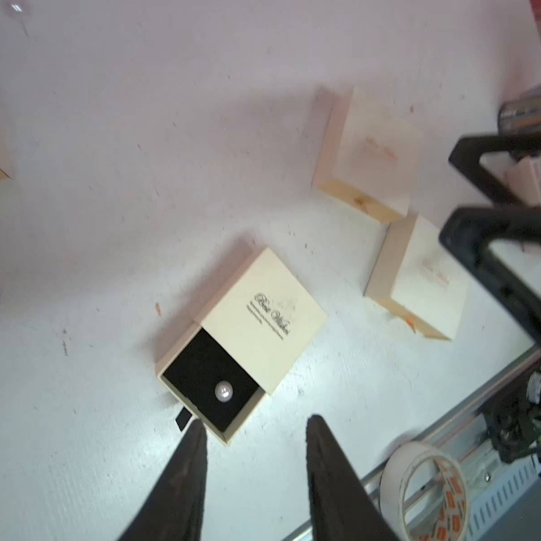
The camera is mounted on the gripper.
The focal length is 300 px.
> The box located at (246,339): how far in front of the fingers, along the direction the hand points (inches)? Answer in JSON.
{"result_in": 4.8}
